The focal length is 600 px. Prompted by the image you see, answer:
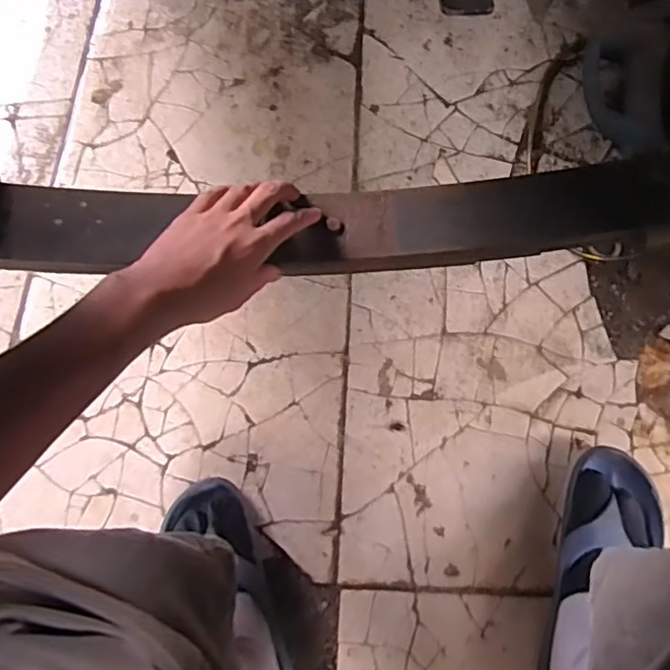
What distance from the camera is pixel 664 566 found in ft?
1.490

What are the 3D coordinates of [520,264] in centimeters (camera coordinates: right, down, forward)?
(24.2, -9.5, 75.5)

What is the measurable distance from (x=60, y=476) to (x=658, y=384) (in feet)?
2.299

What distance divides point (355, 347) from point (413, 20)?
1.644ft

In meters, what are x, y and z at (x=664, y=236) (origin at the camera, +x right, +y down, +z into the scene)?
(0.268, -0.081, 0.463)

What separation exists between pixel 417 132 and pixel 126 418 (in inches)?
20.34

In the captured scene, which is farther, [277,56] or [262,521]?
[277,56]

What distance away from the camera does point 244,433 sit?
2.404ft

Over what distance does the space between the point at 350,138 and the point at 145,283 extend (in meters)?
0.499

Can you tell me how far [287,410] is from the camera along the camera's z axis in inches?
29.00

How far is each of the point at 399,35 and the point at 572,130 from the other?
0.289 metres

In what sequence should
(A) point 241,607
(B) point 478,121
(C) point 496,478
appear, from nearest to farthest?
1. (A) point 241,607
2. (C) point 496,478
3. (B) point 478,121

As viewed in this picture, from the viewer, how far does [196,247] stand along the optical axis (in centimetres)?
42.7

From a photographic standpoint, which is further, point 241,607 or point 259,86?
point 259,86

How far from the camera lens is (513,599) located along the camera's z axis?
670mm

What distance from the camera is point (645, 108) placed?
72.2cm

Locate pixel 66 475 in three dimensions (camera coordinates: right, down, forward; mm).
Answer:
(-296, 146, 738)

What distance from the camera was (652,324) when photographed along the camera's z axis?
73.4 cm

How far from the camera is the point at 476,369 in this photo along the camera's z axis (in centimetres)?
72.8

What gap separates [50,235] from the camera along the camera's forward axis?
0.467 m

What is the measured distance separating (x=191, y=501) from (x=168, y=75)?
57.6 cm

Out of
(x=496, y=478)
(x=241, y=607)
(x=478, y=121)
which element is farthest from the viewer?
(x=478, y=121)

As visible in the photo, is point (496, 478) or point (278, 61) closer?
point (496, 478)
